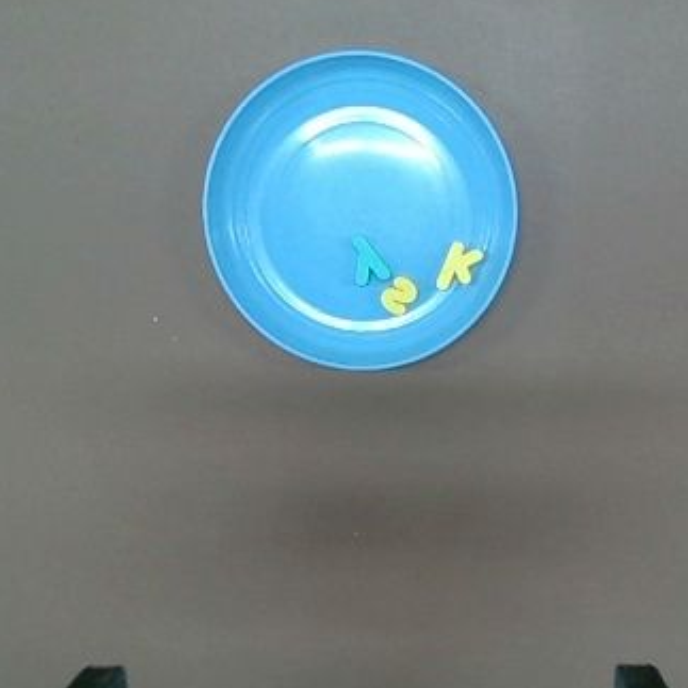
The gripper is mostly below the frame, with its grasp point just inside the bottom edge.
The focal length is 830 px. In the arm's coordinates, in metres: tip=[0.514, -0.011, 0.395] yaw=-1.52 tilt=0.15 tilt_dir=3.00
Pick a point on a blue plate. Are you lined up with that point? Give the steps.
Blue plate: at (361, 203)
Going straight down, the gripper lands at: (426, 326)
Offset right in the image ≈ -0.042 m
Offset up in the image ≈ 0.080 m
Image right, in the arm's axes = (cos(yaw), sin(yaw)) = (cos(-1.52), sin(-1.52)) = (0.051, -0.999)
Image up, in the arm's axes = (-sin(yaw), cos(yaw)) = (0.999, 0.051)
Move = offset right × image right + offset up × image up = -0.042 × (0.051, -0.999) + 0.080 × (0.999, 0.051) = (0.078, 0.046) m
Goal = tip + move = (0.514, -0.011) + (0.078, 0.046) = (0.592, 0.035) m
Length of the move = √(0.078² + 0.046²) = 0.091 m
Lined up (within 0.02 m)? 0.091 ≥ 0.02, so no
